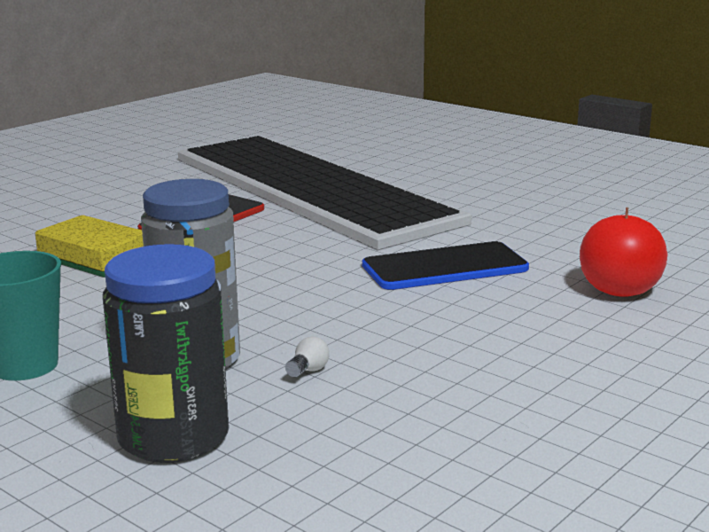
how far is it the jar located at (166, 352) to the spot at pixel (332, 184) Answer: approx. 598 millimeters
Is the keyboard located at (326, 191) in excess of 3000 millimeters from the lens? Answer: no
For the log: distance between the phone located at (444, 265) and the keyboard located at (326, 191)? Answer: approx. 249 millimeters
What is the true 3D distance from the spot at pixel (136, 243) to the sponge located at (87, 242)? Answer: approx. 47 millimeters
